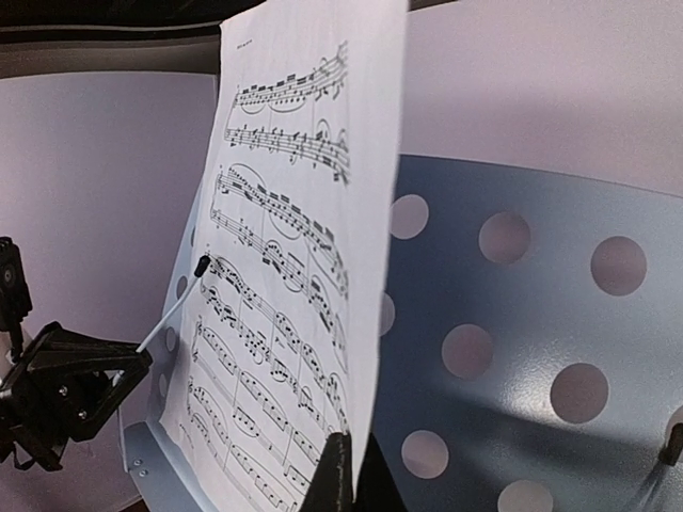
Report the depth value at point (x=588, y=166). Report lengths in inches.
About 12.8 in
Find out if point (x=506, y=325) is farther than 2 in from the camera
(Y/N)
Y
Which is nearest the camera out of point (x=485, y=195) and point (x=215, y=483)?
Point (x=485, y=195)
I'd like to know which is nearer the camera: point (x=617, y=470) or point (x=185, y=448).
Point (x=617, y=470)
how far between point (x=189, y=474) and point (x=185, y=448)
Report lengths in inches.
About 0.7 in
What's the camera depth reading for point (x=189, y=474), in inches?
About 7.9 in
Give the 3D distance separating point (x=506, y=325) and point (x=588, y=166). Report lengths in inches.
About 12.5 in
